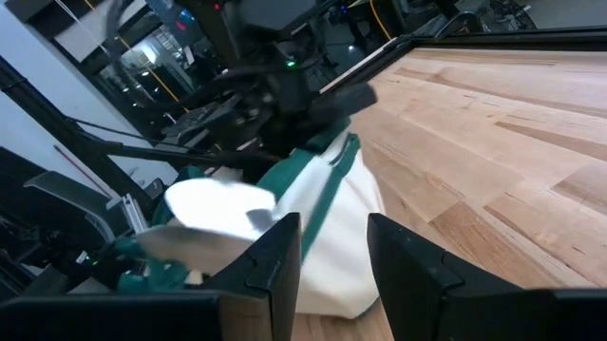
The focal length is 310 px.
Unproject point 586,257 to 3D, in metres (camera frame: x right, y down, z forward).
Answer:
(0.188, 0.058, 0.200)

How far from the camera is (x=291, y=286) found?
82mm

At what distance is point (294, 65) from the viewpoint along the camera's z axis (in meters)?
0.28

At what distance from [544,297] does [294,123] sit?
244 millimetres

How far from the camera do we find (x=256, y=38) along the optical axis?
26.9 cm

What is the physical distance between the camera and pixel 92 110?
3254 mm

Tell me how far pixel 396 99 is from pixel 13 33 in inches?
150.77

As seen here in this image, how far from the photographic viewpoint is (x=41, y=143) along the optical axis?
126.44 inches

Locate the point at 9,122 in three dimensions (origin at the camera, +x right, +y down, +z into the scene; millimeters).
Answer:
(-2860, -472, 3064)

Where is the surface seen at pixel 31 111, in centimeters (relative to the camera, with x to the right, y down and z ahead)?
(-52.3, -11.3, 60.4)

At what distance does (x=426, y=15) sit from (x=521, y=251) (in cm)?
334.4

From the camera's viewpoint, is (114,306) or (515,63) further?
(515,63)

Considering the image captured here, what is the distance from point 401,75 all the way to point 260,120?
440 millimetres

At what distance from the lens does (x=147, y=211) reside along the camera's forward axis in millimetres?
731

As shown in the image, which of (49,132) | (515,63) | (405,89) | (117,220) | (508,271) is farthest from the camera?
(117,220)

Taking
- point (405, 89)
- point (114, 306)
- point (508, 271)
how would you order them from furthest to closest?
point (405, 89)
point (508, 271)
point (114, 306)

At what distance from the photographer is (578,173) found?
0.808 ft

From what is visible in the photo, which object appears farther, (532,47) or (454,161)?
(532,47)

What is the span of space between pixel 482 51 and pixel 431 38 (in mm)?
159

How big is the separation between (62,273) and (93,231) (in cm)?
151.9

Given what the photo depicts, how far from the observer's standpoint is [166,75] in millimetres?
3366

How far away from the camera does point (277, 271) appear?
0.216 feet
